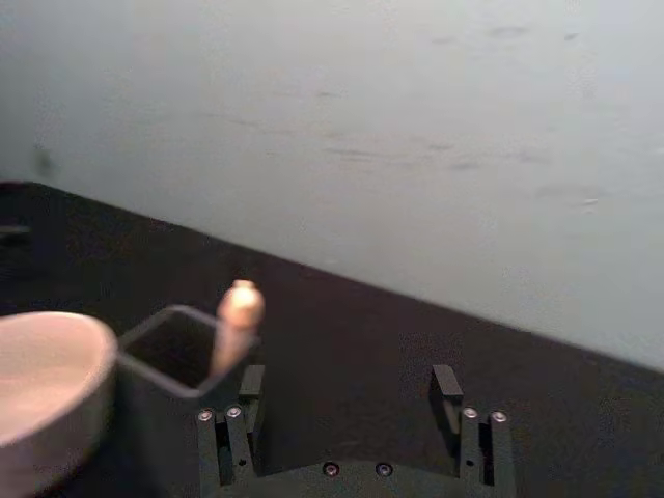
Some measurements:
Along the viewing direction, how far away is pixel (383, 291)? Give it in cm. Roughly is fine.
Depth: 49 centimetres.
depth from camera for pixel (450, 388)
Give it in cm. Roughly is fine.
Its depth is about 15 centimetres.
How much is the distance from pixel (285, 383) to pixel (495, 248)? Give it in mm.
Approximately 252 millimetres.
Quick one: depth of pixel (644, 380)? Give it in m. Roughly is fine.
Maybe 0.37 metres.
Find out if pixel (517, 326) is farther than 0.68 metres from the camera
no
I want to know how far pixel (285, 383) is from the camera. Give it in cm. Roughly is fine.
36 centimetres, roughly.
